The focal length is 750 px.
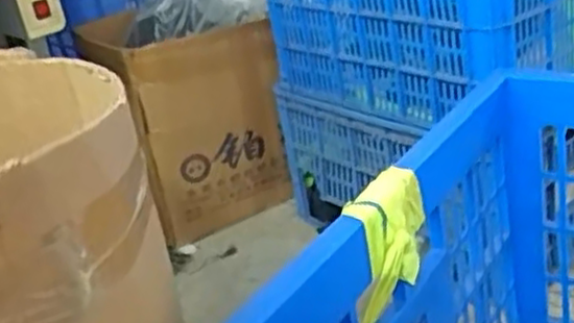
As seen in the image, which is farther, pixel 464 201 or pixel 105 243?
pixel 464 201

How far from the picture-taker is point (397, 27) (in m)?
1.184

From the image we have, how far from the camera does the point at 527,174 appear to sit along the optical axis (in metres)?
0.873

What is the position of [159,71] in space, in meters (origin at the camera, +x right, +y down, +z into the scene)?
(-0.240, -0.175, 1.481)

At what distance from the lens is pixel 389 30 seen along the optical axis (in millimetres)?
1200

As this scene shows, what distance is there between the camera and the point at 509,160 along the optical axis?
2.812ft

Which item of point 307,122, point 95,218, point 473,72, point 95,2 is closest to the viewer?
point 95,218

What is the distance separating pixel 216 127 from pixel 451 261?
2.768 ft

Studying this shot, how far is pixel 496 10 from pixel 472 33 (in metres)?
0.048

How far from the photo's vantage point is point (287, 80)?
1.468m

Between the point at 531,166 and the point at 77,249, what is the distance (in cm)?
57.5

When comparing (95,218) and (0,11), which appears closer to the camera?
(95,218)

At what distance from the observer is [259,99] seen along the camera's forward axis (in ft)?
5.066

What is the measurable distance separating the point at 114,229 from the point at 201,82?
99.9cm

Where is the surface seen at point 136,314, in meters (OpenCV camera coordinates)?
(-0.099, 0.102, 0.538)

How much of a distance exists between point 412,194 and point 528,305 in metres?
0.385

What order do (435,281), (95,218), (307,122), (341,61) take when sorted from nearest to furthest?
1. (95,218)
2. (435,281)
3. (341,61)
4. (307,122)

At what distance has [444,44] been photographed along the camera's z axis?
1.125m

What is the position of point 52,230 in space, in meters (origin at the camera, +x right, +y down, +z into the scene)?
(-0.133, 0.039, 0.464)

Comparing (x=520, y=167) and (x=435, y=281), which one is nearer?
(x=435, y=281)

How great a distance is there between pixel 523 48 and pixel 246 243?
696 mm

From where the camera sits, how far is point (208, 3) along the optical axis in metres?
1.599

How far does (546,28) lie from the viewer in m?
1.132
